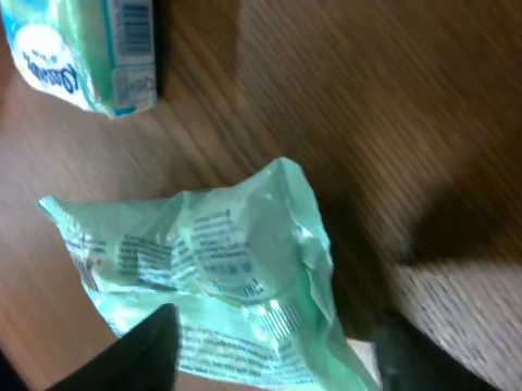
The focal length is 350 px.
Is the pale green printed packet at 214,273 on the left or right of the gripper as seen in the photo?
Left.
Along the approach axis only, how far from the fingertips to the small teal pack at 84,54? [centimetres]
Roughly 4.4 centimetres.
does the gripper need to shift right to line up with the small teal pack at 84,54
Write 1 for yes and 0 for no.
0
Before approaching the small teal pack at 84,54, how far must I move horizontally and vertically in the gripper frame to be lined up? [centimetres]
5.9 centimetres left, then 6.5 centimetres up.
